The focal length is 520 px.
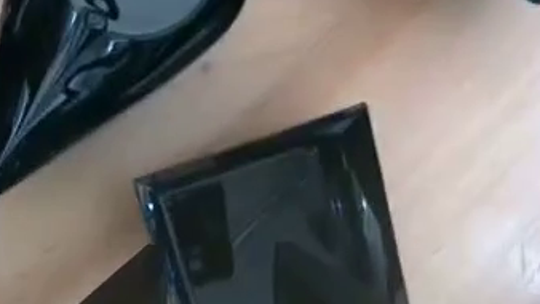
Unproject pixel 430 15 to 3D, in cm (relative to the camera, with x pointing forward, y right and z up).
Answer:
(16.3, 4.6, 4.0)

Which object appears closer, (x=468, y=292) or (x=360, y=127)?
(x=360, y=127)

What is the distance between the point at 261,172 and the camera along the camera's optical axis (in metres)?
0.121

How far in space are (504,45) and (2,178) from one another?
0.504 feet

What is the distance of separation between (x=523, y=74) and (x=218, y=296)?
126 mm

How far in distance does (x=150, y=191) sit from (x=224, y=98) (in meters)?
0.036

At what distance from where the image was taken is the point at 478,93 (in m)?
0.173

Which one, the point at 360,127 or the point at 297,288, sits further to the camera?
the point at 360,127

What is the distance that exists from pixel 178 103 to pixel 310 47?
0.133ft

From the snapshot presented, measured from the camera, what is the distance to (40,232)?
11.3 cm

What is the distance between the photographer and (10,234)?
0.362 feet

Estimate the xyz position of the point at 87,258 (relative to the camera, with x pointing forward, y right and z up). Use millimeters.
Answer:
(119, -44, -26)

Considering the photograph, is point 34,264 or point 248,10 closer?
point 34,264

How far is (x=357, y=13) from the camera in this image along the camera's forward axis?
0.151m

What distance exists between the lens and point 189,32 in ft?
0.389

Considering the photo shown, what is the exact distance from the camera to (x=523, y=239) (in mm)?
186

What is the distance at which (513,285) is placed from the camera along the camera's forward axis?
185 millimetres

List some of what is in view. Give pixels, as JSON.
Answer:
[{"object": "square plate", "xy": [285, 231]}]
